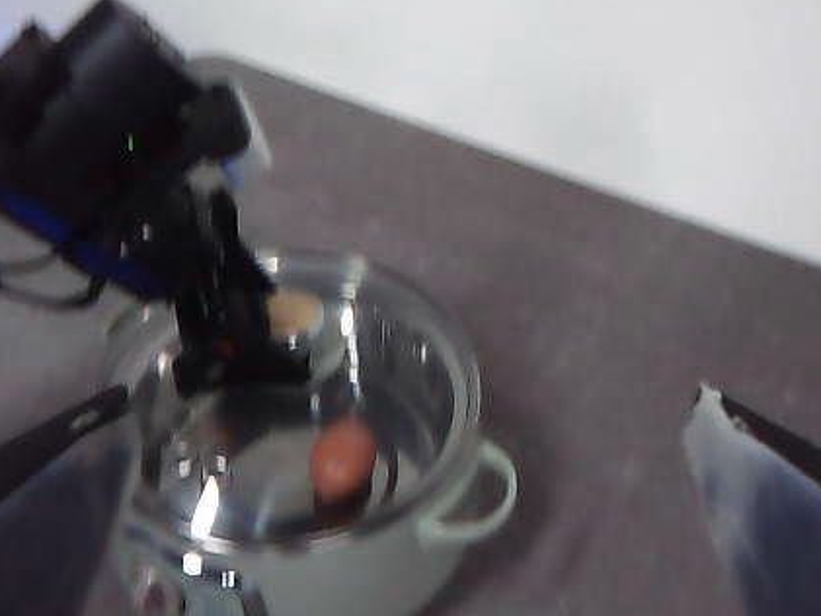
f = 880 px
**Which side of the pot at pixel 229,548 do I nudge, left or right, so it ends up farther from the middle of the image?**
Right

**If the camera pans right, does the lid leave the frame later or earlier than whatever is at the centre right now?**
Earlier

